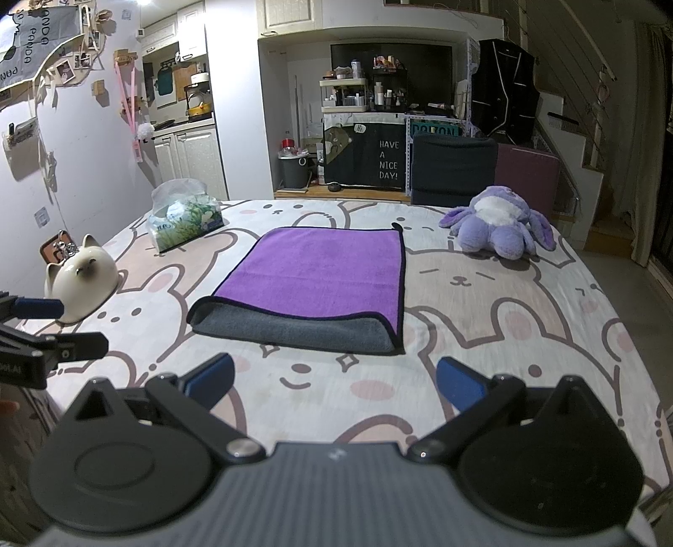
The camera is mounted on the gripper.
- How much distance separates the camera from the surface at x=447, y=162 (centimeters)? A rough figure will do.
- approx. 118 cm
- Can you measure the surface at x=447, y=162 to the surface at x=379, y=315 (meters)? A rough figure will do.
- approx. 1.06 m
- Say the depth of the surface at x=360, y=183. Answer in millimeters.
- approx. 2249 mm
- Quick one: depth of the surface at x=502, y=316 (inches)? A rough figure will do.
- approx. 16 in
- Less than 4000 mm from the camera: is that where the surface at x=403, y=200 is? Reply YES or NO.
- YES
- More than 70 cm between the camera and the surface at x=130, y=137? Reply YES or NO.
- YES
